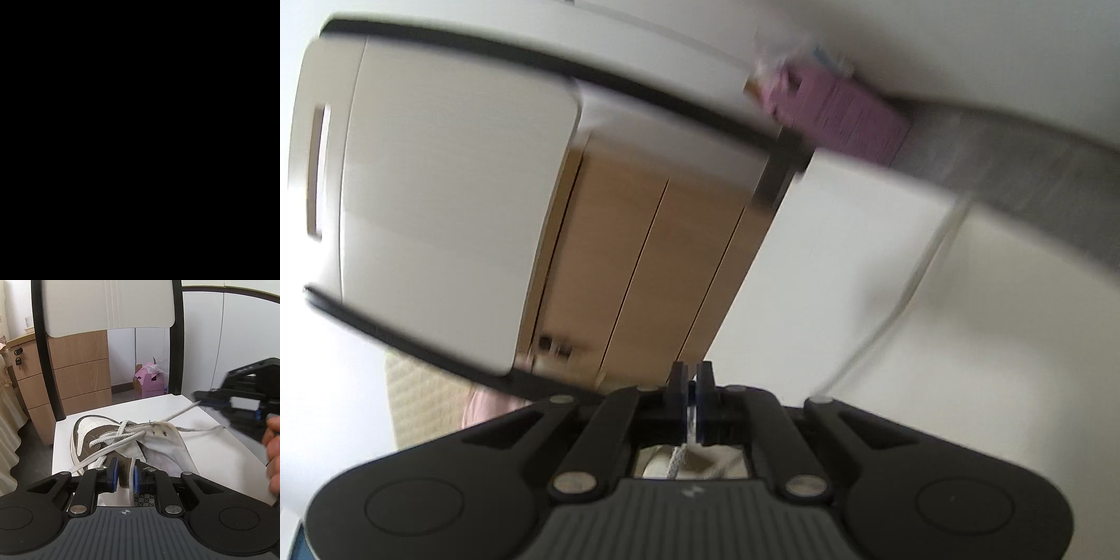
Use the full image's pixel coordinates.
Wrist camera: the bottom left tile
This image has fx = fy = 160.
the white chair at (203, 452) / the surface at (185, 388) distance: 0.540 m
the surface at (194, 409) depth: 0.386 m
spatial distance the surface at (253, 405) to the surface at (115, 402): 0.919 m
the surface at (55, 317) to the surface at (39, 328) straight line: 0.039 m
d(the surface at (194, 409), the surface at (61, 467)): 0.319 m
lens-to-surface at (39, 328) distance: 0.234 m
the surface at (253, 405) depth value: 0.434 m
